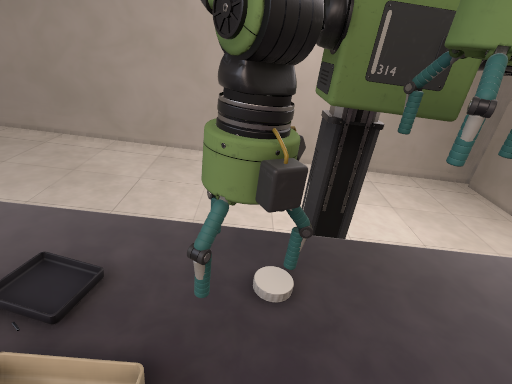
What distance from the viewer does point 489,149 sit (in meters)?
2.870

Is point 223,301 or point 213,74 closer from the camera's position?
point 223,301

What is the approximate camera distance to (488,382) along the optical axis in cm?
31.4

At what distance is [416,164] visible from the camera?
3064 mm

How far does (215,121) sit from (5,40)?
335.5 centimetres

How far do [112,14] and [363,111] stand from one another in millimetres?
2564

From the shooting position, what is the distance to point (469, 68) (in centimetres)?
56.8

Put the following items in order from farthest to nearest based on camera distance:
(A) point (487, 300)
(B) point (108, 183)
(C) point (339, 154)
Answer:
1. (B) point (108, 183)
2. (C) point (339, 154)
3. (A) point (487, 300)

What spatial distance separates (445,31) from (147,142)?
2811 millimetres

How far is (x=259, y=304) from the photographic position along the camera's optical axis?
1.206 feet

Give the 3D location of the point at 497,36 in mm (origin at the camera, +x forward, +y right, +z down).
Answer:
(233, 188, -121)

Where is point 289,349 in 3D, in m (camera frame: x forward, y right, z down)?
(0.318, 0.036, 0.168)

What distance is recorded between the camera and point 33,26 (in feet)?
8.239

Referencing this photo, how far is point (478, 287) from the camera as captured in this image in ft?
1.487

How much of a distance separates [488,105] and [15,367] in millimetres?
436

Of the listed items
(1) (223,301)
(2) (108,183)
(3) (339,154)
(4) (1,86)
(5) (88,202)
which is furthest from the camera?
(4) (1,86)

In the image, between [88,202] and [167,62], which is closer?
[88,202]

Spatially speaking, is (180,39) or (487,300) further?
(180,39)

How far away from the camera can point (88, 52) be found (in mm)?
2599

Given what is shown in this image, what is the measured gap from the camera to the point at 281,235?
0.509m

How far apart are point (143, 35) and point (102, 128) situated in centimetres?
95.9

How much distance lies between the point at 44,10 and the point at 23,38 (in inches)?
12.54

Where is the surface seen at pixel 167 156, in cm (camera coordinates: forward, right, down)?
(274.4, -81.3, -32.6)
